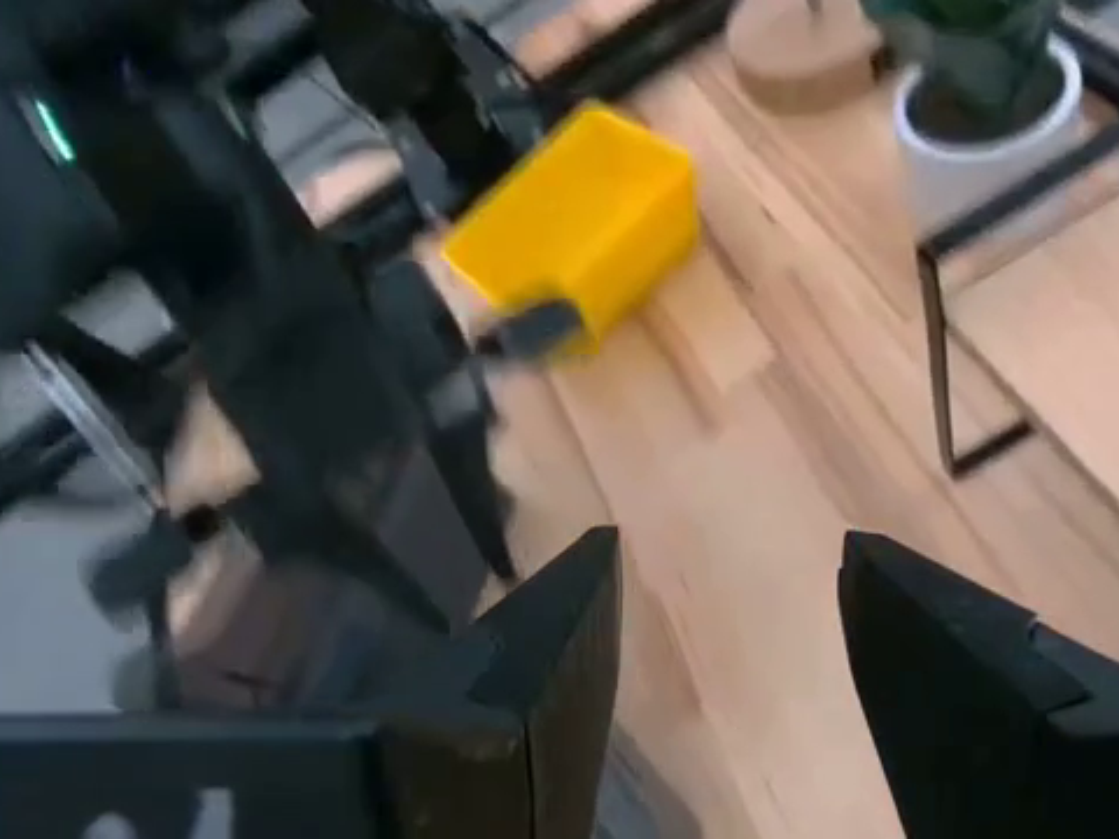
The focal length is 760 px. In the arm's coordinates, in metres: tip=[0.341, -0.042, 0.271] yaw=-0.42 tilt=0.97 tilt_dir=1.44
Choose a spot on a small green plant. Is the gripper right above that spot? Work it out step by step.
Small green plant: at (977, 38)
Spot straight below the gripper: (933, 781)
Offset right in the image ≈ 0.082 m
Offset up in the image ≈ 0.282 m
Image right, in the arm's axes = (cos(yaw), sin(yaw)) = (cos(-0.42), sin(-0.42)) = (0.913, -0.408)
Image up, in the arm's axes = (-sin(yaw), cos(yaw)) = (0.408, 0.913)
Move = offset right × image right + offset up × image up = 0.082 × (0.913, -0.408) + 0.282 × (0.408, 0.913) = (0.190, 0.224) m
New position = tip + move = (0.341, -0.042) + (0.190, 0.224) = (0.531, 0.182) m
Distance to move = √(0.190² + 0.224²) = 0.294 m
Lined up (within 0.02 m)? 0.294 ≥ 0.02, so no
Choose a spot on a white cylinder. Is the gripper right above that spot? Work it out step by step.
White cylinder: at (956, 173)
Spot straight below the gripper: (933, 781)
Offset right in the image ≈ 0.068 m
Offset up in the image ≈ 0.287 m
Image right, in the arm's axes = (cos(yaw), sin(yaw)) = (cos(-0.42), sin(-0.42)) = (0.913, -0.408)
Image up, in the arm's axes = (-sin(yaw), cos(yaw)) = (0.408, 0.913)
Move = offset right × image right + offset up × image up = 0.068 × (0.913, -0.408) + 0.287 × (0.408, 0.913) = (0.179, 0.234) m
New position = tip + move = (0.341, -0.042) + (0.179, 0.234) = (0.520, 0.192) m
Distance to move = √(0.179² + 0.234²) = 0.295 m
Lined up (within 0.02 m)? 0.295 ≥ 0.02, so no
